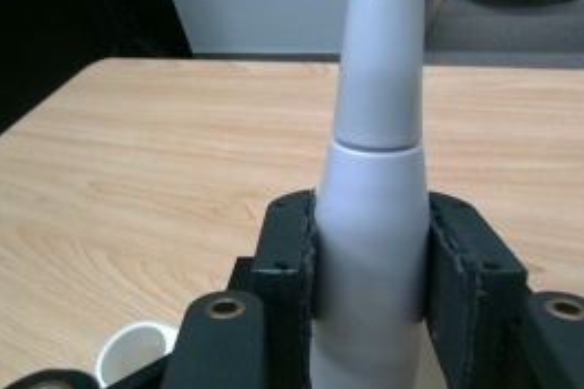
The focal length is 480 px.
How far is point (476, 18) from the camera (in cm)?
157.6
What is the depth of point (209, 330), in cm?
6.5
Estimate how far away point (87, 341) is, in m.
0.266
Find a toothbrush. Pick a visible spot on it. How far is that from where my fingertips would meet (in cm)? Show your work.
Where the fingertips would meet: pixel (362, 228), depth ≈ 11.2 cm
Toothbrush: pixel (372, 158), depth ≈ 8.5 cm
Ahead = object depth - fingertip depth = 8.5 - 11.2 = -2.7 cm
Right of the fingertips ≈ 0.0 cm
Down from the fingertips ≈ -1.4 cm
Distance = √(ahead² + right² + down²) = √((-2.7)² + 0.0² + (-1.4)²) = 3.0 cm
